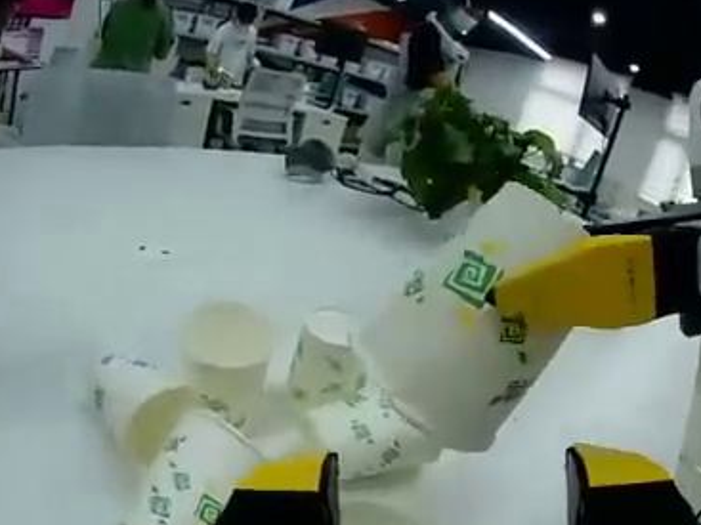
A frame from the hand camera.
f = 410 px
Distance from camera: which is greater, the surface at [266, 403] or the surface at [608, 487]?

The surface at [266, 403].

What's the 3D distance the surface at [279, 75] to the surface at [375, 56]? (Unit: inches)

114.3 inches.

Seen from the camera, which is farther off, the surface at [375, 56] or the surface at [488, 459]?

The surface at [375, 56].

Which of the two, the surface at [499, 209] or the surface at [279, 75], is further from the camera?

The surface at [279, 75].

camera to the surface at [604, 478] distance pls
(Unit: inches)

2.8 inches.

